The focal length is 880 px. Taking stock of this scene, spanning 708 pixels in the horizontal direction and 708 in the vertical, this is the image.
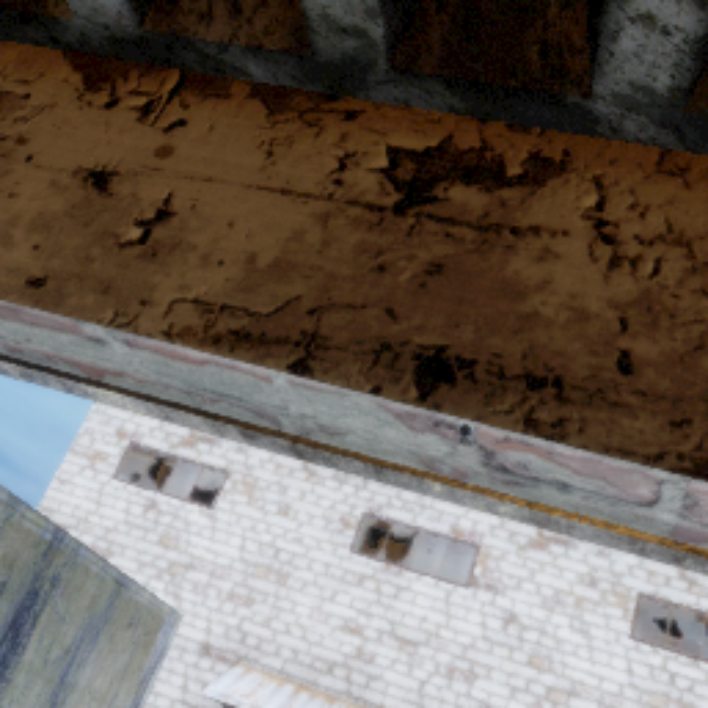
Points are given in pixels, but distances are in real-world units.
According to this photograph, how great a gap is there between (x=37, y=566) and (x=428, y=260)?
2356mm

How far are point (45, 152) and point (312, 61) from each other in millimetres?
561

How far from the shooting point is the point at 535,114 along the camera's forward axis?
158 cm

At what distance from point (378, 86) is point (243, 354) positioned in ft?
1.95

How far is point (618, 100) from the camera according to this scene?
4.89ft

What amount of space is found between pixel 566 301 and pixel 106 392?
2.96ft

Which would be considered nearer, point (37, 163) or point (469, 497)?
point (469, 497)

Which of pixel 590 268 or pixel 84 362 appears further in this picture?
pixel 84 362

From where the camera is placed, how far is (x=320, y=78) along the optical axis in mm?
1695

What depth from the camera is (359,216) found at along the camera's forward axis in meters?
1.56

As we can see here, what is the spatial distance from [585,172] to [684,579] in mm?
19770

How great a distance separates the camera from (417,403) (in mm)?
1367

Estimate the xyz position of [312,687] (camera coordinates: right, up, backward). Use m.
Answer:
(-0.88, -7.16, -19.21)

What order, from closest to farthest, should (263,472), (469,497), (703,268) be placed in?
(703,268)
(469,497)
(263,472)

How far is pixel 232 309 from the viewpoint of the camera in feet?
4.92

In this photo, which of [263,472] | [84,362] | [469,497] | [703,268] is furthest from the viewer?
[263,472]

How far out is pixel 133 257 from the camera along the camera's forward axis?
5.20 ft

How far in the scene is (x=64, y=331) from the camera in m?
1.60

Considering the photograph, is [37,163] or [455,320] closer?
[455,320]

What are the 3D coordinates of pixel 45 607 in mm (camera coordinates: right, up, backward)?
(-1151, -943, -3336)

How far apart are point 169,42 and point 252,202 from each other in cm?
42

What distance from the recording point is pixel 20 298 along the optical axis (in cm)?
157

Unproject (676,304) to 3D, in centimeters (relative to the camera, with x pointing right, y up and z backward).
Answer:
(51, 8, -139)
